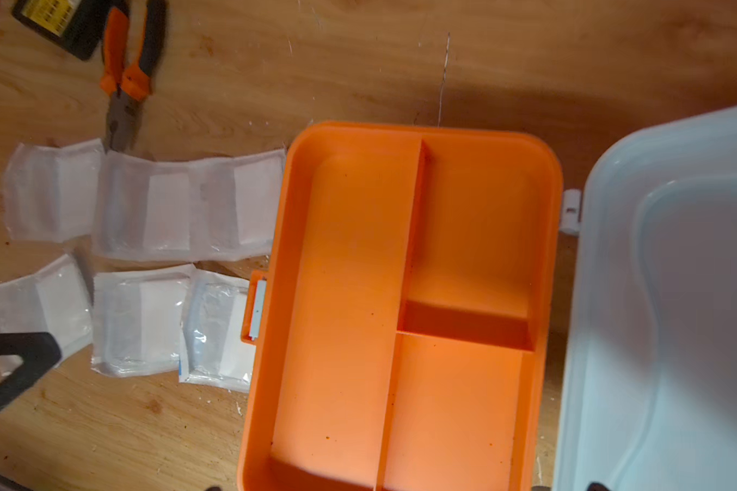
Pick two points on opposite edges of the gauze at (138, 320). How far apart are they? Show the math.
Actual span ≈ 8.9 cm
Edge pixels: (92, 320), (181, 321)
Span in the image = √((181 - 92)² + (321 - 320)²) = 89 px
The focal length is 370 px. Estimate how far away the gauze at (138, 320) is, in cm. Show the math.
Distance from the camera = focal length × actual span / span in the image = 370 × 8.9 / 89 = 37.0 cm
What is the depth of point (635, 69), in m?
0.321
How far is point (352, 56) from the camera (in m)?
0.362
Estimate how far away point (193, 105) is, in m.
0.384
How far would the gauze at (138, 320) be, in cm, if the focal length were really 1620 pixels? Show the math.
Distance from the camera = focal length × actual span / span in the image = 1620 × 8.9 / 89 = 162.0 cm
